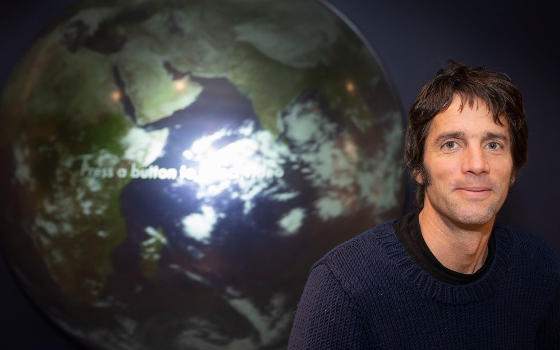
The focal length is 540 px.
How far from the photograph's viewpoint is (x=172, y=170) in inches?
54.7

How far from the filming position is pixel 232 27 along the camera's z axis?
1413mm

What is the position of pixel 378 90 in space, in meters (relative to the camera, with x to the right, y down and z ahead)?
(0.28, -0.24, 1.54)

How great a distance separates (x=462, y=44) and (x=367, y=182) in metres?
0.59

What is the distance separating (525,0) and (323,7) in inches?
27.2

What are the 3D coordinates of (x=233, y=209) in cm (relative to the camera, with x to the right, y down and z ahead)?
(-12, 9, 140)

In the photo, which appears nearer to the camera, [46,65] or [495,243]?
[495,243]

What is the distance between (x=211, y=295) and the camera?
4.66ft

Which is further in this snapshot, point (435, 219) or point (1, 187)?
point (1, 187)

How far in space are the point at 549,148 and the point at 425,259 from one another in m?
0.99

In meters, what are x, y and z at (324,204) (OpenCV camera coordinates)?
(0.12, 0.08, 1.43)

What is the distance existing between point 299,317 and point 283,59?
0.72m

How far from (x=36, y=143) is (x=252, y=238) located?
61cm

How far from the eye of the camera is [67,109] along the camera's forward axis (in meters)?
1.41

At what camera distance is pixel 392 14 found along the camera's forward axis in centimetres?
167

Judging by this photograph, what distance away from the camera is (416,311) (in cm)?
97

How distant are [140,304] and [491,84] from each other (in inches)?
39.4

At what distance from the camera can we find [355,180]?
1466 millimetres

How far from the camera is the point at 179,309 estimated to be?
142 cm

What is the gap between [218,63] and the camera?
4.57 feet

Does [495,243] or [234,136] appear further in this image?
[234,136]
